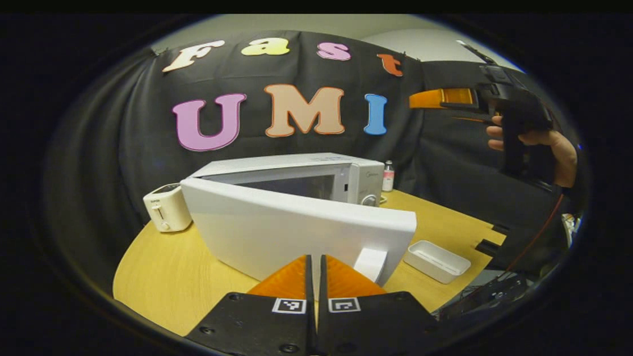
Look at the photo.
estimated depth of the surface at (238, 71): 56.5 cm.
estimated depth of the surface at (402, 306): 5.6 cm.
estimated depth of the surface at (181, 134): 56.1 cm.
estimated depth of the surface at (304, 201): 17.0 cm.
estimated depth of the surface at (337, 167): 36.8 cm.
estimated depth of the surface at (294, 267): 11.1 cm.
